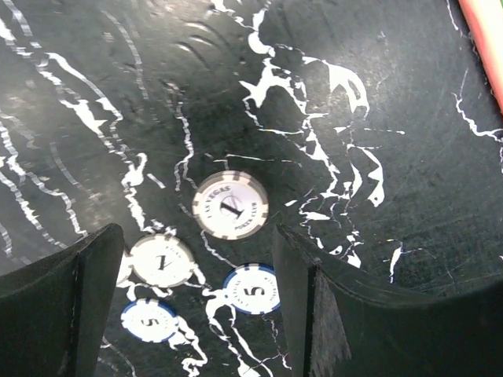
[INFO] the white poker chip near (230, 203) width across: 0.040 metres.
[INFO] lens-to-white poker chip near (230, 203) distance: 0.182 metres.
